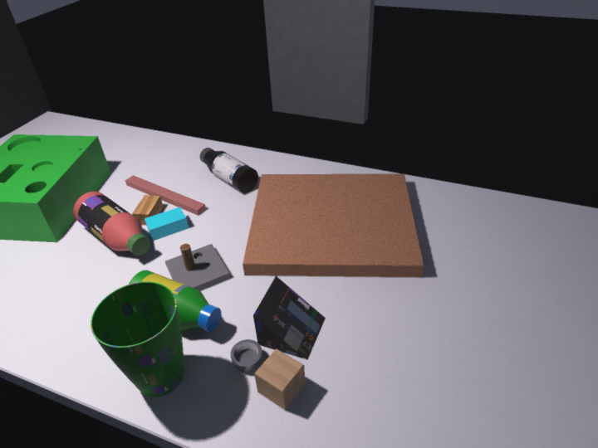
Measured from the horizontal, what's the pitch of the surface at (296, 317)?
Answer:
About 41°
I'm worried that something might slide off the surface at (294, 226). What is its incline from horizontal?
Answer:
About 0°
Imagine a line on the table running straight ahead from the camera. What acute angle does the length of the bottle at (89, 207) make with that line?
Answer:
About 46°
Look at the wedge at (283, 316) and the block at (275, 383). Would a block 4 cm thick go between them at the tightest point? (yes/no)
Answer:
No
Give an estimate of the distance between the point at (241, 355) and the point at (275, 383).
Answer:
About 8 cm
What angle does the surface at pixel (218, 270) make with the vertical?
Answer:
About 90°
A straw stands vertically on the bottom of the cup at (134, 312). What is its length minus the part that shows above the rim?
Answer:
About 11 cm
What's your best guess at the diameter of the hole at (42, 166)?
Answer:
About 3 cm
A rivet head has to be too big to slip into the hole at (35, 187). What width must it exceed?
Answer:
About 3 cm
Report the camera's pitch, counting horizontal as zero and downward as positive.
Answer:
About 40°
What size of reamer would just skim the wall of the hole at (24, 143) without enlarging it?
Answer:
About 5 cm
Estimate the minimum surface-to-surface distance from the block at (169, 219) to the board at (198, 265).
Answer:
About 6 cm
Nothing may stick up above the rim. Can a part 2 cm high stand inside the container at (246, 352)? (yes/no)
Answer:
No
